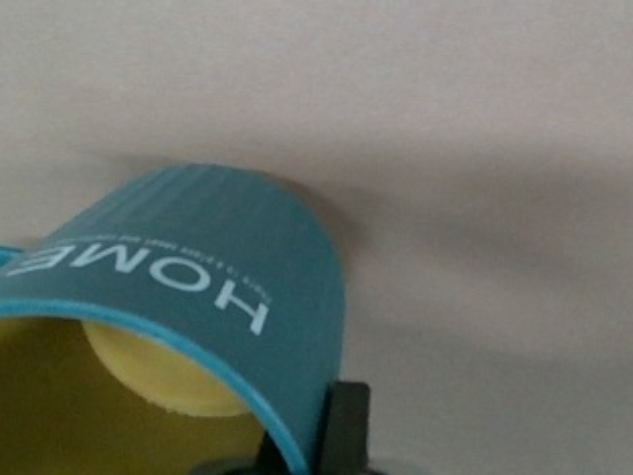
depth of the spot at x=429, y=306
about 23.6 cm
distance from camera to the spot at x=312, y=473?
about 13.4 cm
Point to the dark teal cup.
x=162, y=283
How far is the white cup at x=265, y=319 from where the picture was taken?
not visible
